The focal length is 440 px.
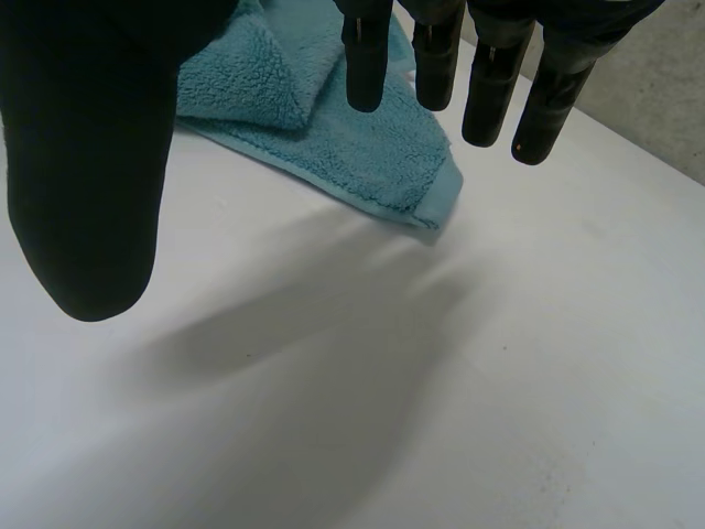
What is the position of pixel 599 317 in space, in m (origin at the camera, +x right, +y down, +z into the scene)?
(0.135, 0.031, 0.231)

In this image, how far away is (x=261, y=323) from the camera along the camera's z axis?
6.50 inches

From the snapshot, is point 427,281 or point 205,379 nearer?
point 205,379

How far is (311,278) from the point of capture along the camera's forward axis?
18.6 centimetres

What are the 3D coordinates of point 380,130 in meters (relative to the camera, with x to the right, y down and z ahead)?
(0.021, -0.084, 0.280)

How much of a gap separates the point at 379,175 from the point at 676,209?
0.36m

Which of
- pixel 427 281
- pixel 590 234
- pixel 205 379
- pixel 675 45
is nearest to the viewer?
pixel 205 379

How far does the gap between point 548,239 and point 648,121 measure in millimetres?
429

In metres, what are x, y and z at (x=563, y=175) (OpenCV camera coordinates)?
(0.183, -0.072, 0.368)

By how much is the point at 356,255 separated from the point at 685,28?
1.864 feet

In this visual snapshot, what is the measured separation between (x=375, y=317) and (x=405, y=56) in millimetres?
310

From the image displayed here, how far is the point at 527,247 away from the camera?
25.2 centimetres

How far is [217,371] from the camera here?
0.15m

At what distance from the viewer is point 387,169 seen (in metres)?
0.26

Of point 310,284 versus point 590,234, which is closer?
point 310,284

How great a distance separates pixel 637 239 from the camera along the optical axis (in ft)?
1.07

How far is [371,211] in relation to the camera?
0.741ft

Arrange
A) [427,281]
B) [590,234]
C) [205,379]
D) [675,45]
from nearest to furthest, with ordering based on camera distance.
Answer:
1. [205,379]
2. [427,281]
3. [590,234]
4. [675,45]

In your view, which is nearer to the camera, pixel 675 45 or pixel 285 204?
pixel 285 204

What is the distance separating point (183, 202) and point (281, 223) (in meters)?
0.04

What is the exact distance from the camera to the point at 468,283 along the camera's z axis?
21.5 cm

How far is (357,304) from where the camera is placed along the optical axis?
184 millimetres
